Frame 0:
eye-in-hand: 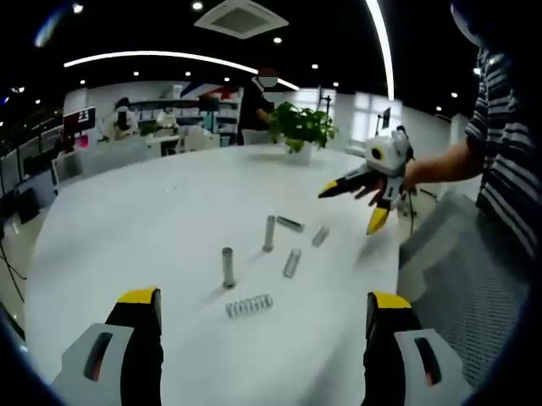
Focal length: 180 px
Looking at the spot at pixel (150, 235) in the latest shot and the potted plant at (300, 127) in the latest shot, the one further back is the potted plant at (300, 127) in the latest shot.
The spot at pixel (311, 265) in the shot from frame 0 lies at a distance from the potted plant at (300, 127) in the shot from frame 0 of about 771mm.
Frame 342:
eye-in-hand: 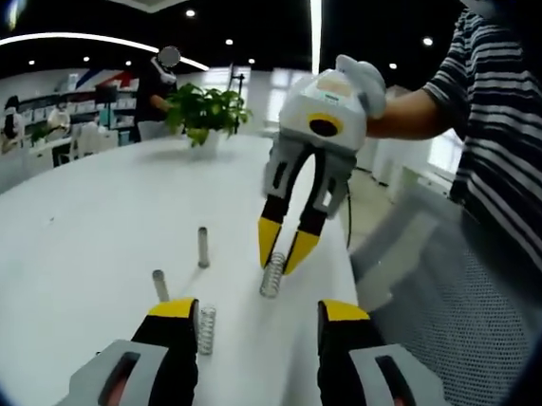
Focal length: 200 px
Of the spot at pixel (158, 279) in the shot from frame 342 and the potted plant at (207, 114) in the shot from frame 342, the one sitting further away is the potted plant at (207, 114) in the shot from frame 342.
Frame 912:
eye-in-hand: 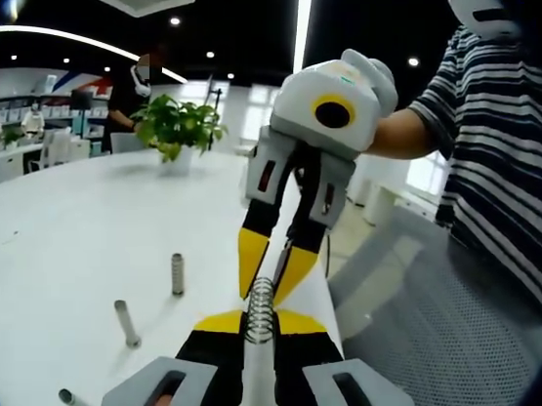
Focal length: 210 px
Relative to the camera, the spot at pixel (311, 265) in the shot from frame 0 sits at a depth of 254mm.
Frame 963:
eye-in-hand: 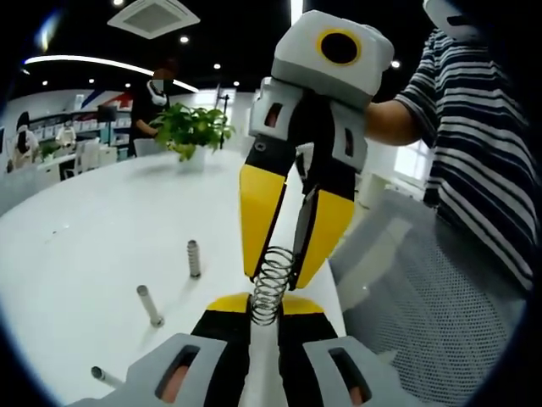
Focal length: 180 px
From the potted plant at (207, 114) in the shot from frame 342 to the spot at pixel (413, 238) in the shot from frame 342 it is 787mm.
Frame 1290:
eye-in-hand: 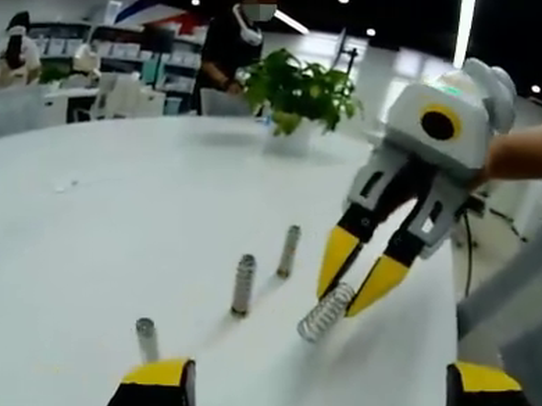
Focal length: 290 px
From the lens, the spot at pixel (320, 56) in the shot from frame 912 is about 3039mm away.
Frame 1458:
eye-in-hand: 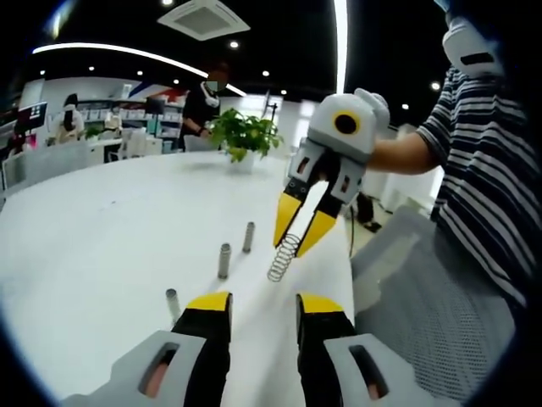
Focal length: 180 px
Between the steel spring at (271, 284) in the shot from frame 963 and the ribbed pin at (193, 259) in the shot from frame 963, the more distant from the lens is the ribbed pin.
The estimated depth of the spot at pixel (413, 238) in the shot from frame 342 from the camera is 238mm.
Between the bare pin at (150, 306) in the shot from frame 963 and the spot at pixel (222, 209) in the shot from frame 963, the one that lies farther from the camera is the spot at pixel (222, 209) in the shot from frame 963.
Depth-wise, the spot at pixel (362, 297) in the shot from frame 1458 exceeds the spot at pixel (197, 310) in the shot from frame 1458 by 208mm.
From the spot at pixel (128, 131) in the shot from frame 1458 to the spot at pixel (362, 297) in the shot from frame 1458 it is 3165mm.
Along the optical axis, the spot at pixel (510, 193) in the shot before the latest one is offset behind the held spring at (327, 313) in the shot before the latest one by 3372mm.
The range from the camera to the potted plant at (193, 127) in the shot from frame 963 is 677mm.
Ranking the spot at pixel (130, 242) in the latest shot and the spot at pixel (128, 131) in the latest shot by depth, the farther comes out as the spot at pixel (128, 131) in the latest shot.
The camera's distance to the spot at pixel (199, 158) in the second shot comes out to 795mm.
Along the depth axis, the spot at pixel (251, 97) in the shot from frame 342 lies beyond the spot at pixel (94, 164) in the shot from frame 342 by 3654mm.
